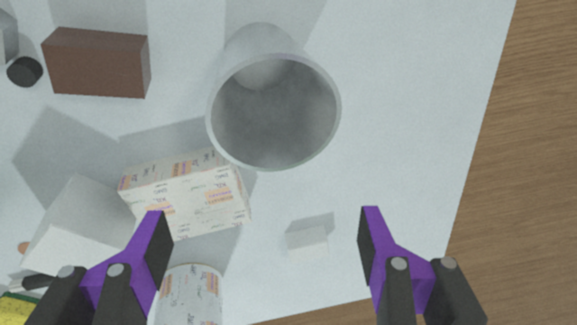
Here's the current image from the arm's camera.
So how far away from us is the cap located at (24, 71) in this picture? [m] 0.229m
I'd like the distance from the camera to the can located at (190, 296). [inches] 14.5in
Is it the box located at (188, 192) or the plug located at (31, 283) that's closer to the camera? the box
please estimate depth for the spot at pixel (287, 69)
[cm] 26.8cm
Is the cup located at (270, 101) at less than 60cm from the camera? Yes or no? yes
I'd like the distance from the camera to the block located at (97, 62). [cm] 21.6cm
